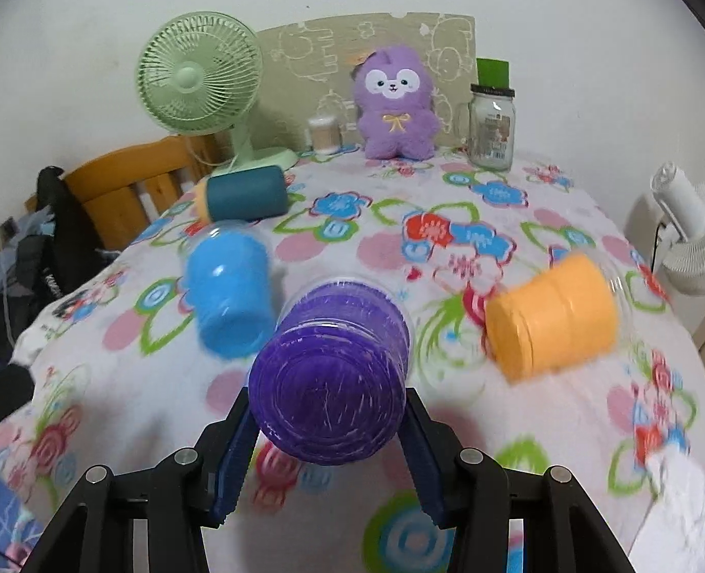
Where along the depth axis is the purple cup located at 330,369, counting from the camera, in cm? 9.2 centimeters
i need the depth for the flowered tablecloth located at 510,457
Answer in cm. 13.8 centimeters
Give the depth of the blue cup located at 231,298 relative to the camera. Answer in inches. 7.2 inches
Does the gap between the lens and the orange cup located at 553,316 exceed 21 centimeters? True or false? false
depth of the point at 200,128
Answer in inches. 16.5 inches
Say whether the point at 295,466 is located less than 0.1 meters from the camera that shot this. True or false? false
